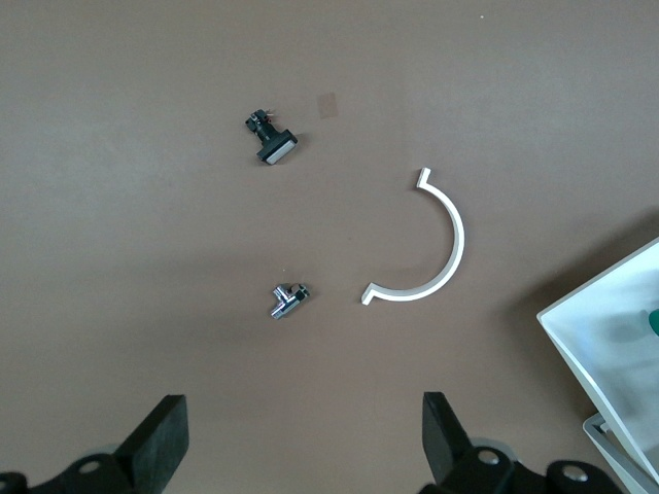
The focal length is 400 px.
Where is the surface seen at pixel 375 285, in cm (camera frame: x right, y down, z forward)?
(5.7, 4.6, 53.9)

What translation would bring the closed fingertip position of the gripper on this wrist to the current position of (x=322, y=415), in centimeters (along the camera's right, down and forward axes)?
(-0.4, 17.7, 41.7)

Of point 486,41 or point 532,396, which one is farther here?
point 532,396

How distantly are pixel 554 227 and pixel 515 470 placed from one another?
0.492 m

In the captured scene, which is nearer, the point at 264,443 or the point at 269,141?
the point at 269,141

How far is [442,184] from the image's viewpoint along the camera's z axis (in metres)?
0.516

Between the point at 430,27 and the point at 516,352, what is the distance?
44.1 cm

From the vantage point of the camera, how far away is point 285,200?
1.736 feet

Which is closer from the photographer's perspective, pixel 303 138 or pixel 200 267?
pixel 303 138

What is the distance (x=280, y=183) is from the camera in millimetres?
526

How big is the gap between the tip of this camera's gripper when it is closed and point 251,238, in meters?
0.397

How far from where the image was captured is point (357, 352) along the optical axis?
0.562 m

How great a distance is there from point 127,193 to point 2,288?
240 millimetres

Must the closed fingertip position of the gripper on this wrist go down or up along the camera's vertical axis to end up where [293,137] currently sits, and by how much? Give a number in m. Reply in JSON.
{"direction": "up", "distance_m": 0.205}

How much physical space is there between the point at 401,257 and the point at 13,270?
1.798 ft

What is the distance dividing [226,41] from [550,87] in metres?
0.408

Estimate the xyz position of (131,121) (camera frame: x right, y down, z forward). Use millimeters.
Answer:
(-265, -170, 521)

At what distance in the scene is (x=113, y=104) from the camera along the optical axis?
0.518 meters

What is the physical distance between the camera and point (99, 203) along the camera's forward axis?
1.778ft

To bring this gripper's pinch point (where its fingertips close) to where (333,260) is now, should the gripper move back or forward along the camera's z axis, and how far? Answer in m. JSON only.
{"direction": "forward", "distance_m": 0.376}

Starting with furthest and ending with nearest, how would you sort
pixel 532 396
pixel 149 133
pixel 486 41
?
pixel 532 396 → pixel 149 133 → pixel 486 41

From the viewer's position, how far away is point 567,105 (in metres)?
0.492

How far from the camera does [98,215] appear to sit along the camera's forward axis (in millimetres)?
545

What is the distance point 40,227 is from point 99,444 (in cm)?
33.7

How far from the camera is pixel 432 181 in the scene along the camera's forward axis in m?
0.516

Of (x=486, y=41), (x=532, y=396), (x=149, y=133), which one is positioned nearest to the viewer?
(x=486, y=41)

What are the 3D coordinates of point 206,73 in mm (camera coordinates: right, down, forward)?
(-161, -227, 506)
